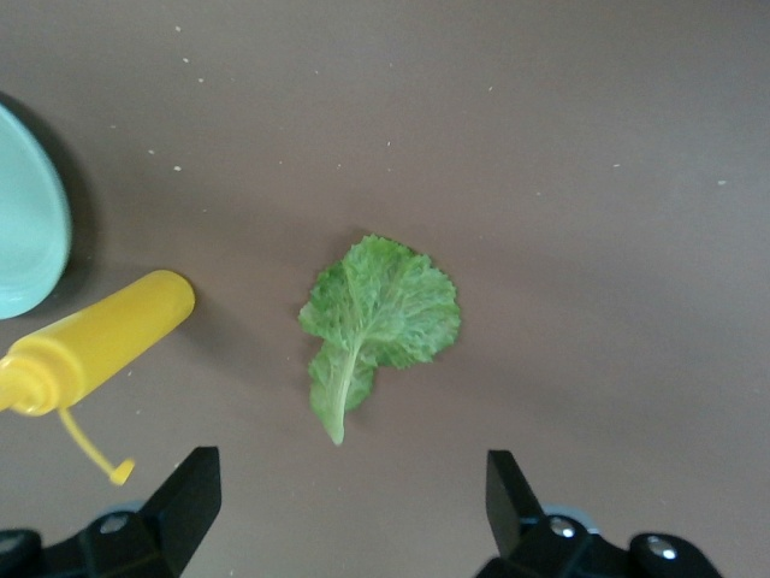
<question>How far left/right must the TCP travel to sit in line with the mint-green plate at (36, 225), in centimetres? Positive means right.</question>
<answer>-27.6</answer>
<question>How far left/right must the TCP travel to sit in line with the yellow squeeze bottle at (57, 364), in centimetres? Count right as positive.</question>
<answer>-17.5</answer>
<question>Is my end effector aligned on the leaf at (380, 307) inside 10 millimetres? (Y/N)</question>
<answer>N</answer>
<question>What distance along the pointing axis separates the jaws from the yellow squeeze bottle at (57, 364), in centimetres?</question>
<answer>10.0</answer>
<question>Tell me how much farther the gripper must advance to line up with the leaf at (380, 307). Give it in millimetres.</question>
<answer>198</answer>
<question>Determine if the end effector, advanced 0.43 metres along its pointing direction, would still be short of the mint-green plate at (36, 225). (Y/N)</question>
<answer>N</answer>
